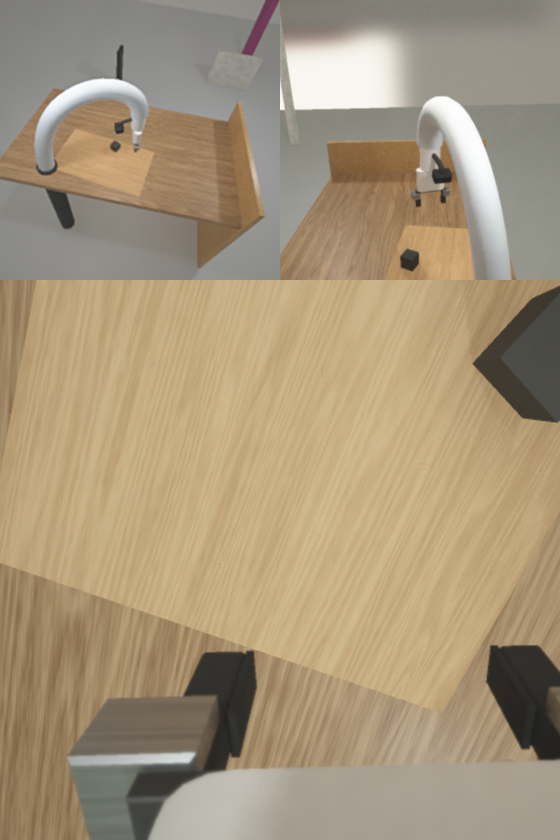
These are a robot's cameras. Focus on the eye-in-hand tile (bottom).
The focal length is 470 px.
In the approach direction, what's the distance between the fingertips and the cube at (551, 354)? Around 3.7 inches to go.
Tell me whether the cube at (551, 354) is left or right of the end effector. Going by the photo, right.
